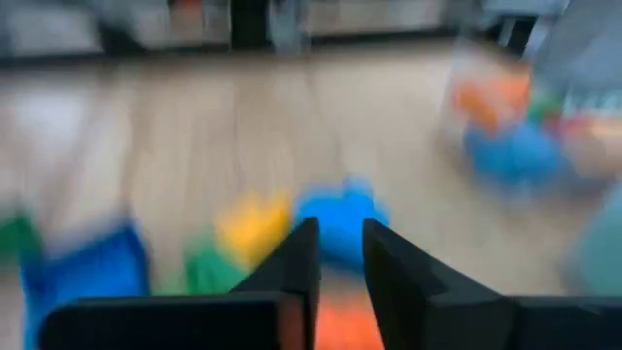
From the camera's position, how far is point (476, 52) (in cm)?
44.0

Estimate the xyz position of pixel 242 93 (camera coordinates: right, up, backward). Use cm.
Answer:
(-7.7, 9.0, -34.3)

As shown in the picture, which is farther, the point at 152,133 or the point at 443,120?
the point at 443,120

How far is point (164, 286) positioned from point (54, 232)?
0.095 meters

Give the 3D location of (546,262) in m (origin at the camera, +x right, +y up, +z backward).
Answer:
(0.159, -0.059, -0.211)

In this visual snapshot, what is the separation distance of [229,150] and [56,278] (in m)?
0.152

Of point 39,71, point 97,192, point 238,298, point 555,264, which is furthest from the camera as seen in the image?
point 39,71

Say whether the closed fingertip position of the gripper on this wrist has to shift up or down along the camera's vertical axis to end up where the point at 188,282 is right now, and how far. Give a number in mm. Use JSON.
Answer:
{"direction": "down", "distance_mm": 36}

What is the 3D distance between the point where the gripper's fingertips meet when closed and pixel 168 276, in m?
0.140

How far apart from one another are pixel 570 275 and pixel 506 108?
13.0 cm

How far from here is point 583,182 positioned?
251mm

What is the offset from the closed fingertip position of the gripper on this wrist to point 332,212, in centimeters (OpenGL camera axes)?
(0.2, -0.4, -8.7)

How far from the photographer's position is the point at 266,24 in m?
0.426

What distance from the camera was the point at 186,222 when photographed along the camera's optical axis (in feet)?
0.737

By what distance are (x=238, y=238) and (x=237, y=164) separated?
10.0 cm

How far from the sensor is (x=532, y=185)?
25.1 cm

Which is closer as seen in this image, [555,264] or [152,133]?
[555,264]

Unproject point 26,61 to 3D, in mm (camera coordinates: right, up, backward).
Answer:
(-343, 138, -372)

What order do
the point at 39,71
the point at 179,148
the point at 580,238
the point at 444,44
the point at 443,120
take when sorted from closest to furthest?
the point at 580,238 → the point at 179,148 → the point at 443,120 → the point at 39,71 → the point at 444,44

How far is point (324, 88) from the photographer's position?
35.5 centimetres

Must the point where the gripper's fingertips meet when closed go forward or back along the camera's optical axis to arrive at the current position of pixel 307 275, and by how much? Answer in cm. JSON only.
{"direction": "back", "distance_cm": 4.3}

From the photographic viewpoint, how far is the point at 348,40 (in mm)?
447

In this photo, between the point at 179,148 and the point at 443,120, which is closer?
the point at 179,148

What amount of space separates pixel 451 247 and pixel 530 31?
415 millimetres

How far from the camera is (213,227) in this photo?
0.222 metres

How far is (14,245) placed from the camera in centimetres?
20.2

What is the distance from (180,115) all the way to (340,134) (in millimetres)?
161
